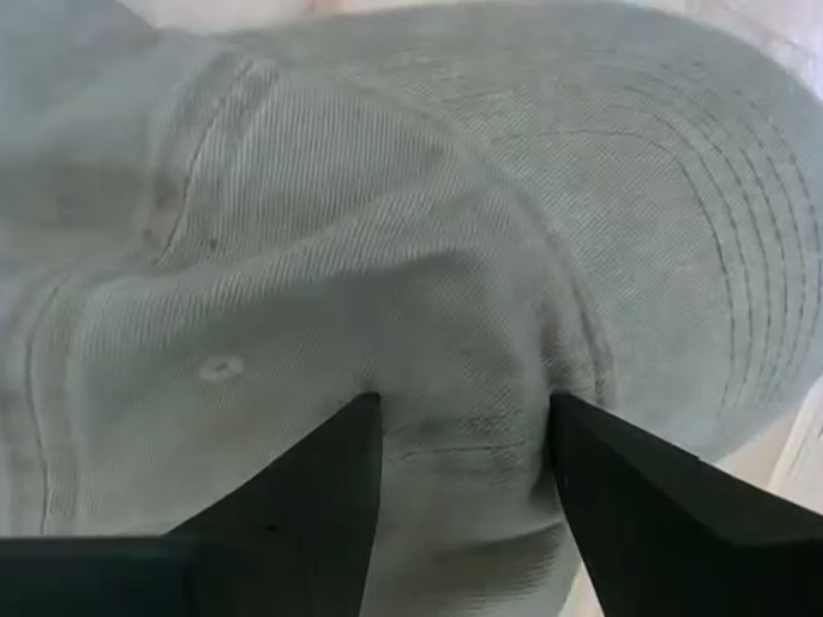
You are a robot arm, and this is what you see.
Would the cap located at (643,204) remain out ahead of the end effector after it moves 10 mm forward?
Yes
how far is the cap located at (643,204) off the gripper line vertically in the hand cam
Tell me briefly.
37 mm up relative to the gripper axis.
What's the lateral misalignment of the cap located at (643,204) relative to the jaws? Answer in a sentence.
That's 40 mm to the right.
